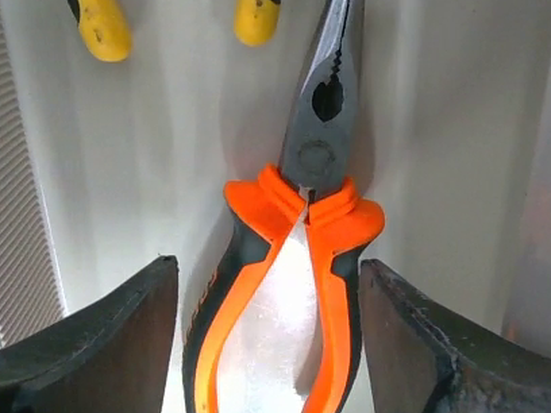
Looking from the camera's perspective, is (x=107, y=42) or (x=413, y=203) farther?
(x=413, y=203)

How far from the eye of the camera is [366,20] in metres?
0.139

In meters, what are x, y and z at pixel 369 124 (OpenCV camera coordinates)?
(0.027, -0.023, 0.150)

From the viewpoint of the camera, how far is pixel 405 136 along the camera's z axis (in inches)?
5.96

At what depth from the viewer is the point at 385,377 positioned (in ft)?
0.384

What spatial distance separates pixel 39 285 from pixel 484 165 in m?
0.139

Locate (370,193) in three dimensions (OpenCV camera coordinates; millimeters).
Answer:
(28, -4, 158)

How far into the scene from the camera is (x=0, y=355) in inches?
3.20

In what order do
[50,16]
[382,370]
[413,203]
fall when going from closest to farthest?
1. [382,370]
2. [50,16]
3. [413,203]

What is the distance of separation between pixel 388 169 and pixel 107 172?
0.083 metres

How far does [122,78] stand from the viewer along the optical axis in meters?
0.145

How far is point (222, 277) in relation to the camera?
15.7cm

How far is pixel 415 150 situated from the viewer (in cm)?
15.3

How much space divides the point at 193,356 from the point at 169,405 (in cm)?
3.8

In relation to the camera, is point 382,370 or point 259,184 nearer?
point 382,370

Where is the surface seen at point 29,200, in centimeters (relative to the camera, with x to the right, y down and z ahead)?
(-7.3, -0.2, 15.5)

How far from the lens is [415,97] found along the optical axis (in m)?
0.147

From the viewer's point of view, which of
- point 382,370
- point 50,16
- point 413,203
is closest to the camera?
point 382,370

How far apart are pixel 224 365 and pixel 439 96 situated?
4.45 inches

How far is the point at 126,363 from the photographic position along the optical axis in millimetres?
98

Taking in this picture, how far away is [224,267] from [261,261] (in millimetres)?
12

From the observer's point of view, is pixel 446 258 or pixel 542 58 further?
pixel 446 258

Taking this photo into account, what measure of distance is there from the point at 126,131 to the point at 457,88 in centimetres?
9.4
